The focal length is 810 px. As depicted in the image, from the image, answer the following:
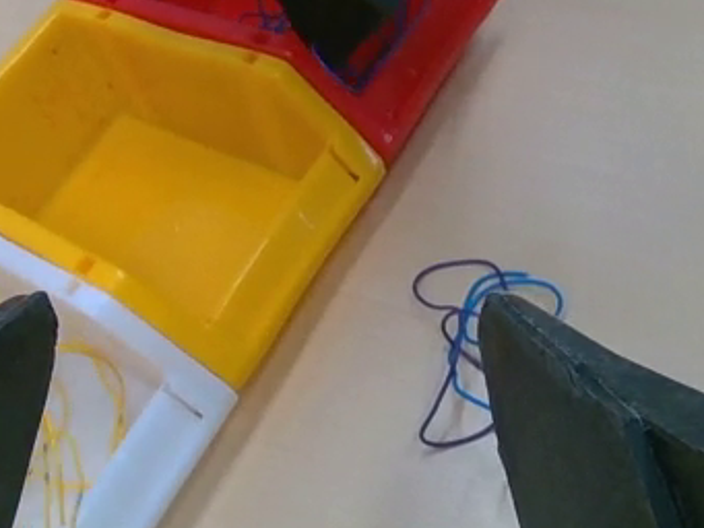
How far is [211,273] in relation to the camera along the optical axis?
378 millimetres

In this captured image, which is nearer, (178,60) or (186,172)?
(178,60)

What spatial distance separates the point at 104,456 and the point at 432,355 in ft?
0.476

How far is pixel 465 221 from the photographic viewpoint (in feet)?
1.211

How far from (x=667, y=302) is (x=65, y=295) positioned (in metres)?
0.237

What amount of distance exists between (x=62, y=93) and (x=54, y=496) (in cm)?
19.8

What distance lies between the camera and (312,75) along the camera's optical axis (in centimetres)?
33.7

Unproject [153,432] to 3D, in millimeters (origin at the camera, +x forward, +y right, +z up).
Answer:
(305, -75, -64)

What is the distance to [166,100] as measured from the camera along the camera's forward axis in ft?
1.325

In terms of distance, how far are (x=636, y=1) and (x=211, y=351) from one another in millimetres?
280

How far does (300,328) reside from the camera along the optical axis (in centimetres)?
35.7

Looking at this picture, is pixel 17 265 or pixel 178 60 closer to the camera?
pixel 17 265

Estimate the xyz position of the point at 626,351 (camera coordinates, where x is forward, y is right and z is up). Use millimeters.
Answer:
(326, 107, -34)

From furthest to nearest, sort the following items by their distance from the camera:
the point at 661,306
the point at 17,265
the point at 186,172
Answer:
the point at 186,172
the point at 661,306
the point at 17,265

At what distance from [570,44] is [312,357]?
0.679 ft

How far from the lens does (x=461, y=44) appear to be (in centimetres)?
38.1

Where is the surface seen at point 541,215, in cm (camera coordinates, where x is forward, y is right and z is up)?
(36.4, 8.4, 2.2)

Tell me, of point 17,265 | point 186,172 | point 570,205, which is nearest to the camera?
point 17,265

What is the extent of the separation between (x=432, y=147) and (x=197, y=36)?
0.406 feet

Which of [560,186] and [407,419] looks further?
[560,186]

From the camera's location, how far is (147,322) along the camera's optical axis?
30.4cm

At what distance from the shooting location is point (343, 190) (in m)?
0.357

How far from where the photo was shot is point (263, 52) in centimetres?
33.8
